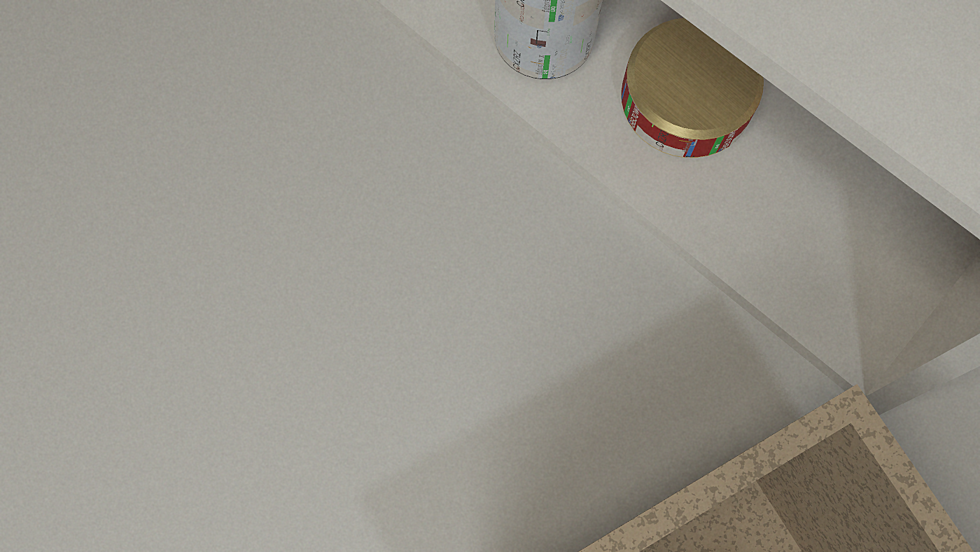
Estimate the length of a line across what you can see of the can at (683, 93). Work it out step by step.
True size ≈ 8.4 cm
Edge pixels: (631, 54), (740, 136)
Size in the image = √((740 − 631)² + (136 − 54)²) = 136 px
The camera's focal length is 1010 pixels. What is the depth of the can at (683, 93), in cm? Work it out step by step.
Distance = focal length × true size / size in the image = 1010 × 8.4 / 136 = 62.4 cm
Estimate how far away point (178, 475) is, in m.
0.589
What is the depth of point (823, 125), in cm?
64.9
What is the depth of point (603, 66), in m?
0.661
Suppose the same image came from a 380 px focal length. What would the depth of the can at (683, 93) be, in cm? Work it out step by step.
Distance = focal length × true size / size in the image = 380 × 8.4 / 136 = 23.5 cm
